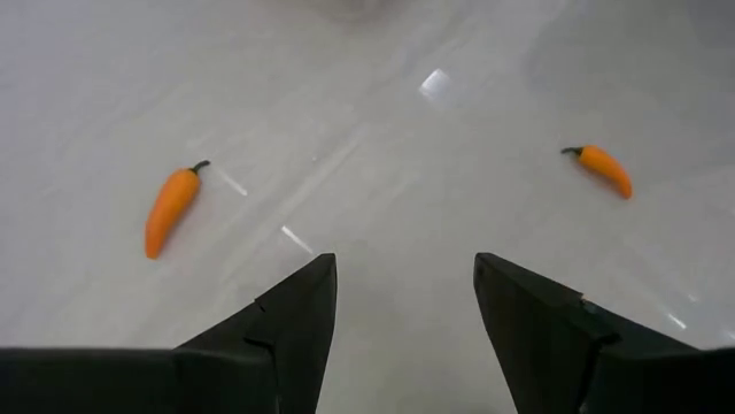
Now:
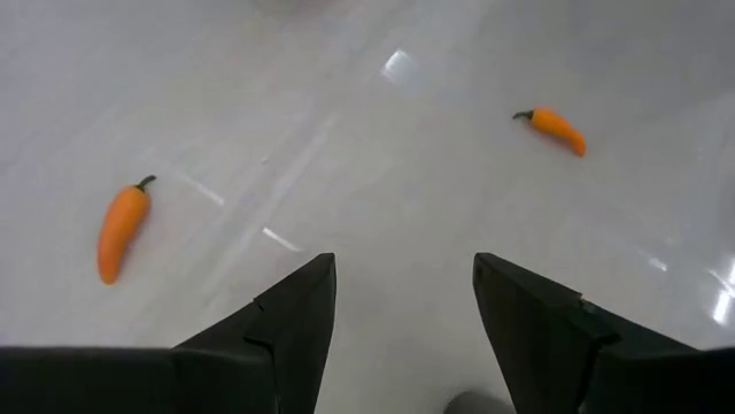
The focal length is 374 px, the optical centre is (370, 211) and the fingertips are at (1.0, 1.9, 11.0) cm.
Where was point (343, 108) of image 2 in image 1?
[379, 119]
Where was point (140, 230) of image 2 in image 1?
[188, 211]
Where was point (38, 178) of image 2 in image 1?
[103, 151]
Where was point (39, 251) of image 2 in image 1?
[95, 219]
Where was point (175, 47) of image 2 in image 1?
[239, 44]
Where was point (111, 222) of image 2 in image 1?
[163, 202]
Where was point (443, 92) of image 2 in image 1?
[484, 117]
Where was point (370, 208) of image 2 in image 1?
[390, 220]
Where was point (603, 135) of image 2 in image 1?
[652, 180]
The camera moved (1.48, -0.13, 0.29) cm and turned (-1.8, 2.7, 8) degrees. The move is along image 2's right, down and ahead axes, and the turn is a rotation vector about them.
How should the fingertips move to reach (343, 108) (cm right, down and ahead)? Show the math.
Same point in image 1: (379, 119)
Lens distortion: small
Without the rotation = (379, 119) rotated by (1.8, -2.7, -8) degrees = (348, 107)
Parallax in x = 348 − 343 = 5 px, too small to triangulate
Depth ≈ 25.3 cm
Right of the camera = (x − centre x) × depth / focal length = (343 − 370) × 25.3 / 374 = -1.8 cm
Down from the camera = (y − centre y) × depth / focal length = (108 − 211) × 25.3 / 374 = -7.0 cm
From the fingertips = (right, down, depth) − fingertips = (-1.8, -7.0, 25.3) − (1.0, 1.9, 11.0) = (-2.8, -8.9, 14.3) cm
Between the fingers? no
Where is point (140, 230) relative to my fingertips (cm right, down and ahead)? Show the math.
Same point in image 1: (188, 211)
Lens distortion: small
Without the rotation = (188, 211) rotated by (1.8, -2.7, -8) degrees = (167, 226)
Parallax in x = 167 − 140 = 27 px
Pixels from centre = 167 − 370 = -203 px
Depth = (focal length × move right − pixels from centre × move ahead) / parallax = (374 × 1.48 − (-203) × 0.29) / 27 = (553.52 − (-58.87)) / 27 = 612.39 / 27 = 22.7 cm
Right of the camera ≈ -14.2 cm
Down from the camera ≈ 1.2 cm
From the fingertips = (right, down, depth) − fingertips = (-14.2, 1.2, 22.7) − (1.0, 1.9, 11.0) = (-15.2, -0.7, 11.7) cm
Between the fingers? no
